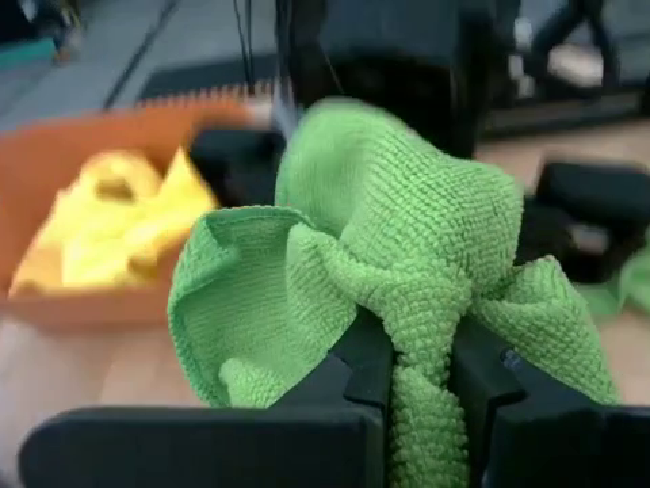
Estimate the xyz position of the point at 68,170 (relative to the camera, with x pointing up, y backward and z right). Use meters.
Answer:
(0.078, -0.487, -0.268)

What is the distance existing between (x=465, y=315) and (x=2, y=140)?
51.5cm

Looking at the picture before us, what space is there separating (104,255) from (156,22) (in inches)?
135.28

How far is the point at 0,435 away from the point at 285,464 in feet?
1.451

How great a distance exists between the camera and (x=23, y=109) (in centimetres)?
282.2

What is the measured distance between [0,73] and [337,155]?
403.1cm

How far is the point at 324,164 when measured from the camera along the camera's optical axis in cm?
11.0

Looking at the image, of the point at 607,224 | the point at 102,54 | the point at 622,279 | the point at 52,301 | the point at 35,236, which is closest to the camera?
the point at 607,224

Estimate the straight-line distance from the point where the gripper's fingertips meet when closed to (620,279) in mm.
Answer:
285

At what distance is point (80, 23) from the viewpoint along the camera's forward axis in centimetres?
353.9

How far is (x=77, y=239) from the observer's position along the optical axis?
0.385 meters

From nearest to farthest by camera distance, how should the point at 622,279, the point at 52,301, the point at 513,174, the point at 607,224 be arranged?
the point at 607,224 < the point at 622,279 < the point at 52,301 < the point at 513,174

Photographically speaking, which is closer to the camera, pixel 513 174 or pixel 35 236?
pixel 513 174

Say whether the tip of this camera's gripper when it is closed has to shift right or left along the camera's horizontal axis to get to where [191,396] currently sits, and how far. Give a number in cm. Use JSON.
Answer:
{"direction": "left", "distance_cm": 12.4}

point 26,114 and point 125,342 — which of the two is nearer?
point 125,342

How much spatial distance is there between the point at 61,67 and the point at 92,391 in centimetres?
339.3

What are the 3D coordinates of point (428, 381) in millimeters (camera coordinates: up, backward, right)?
(-25, -77, 19)

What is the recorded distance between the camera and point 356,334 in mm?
83

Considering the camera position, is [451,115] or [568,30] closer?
[451,115]

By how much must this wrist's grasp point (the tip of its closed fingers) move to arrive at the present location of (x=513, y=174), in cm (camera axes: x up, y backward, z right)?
(9.1, -32.2, 17.1)

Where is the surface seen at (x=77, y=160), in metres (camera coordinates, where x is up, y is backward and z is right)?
(0.087, -0.483, -0.257)

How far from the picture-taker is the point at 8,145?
45.9 centimetres

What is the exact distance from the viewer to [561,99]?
0.468m

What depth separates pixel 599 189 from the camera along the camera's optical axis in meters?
0.142

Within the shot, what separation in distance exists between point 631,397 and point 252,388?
0.907ft

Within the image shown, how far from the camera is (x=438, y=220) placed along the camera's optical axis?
82mm

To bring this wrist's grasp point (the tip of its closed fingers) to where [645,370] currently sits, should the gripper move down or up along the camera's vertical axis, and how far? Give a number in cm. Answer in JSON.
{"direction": "down", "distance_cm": 6.7}
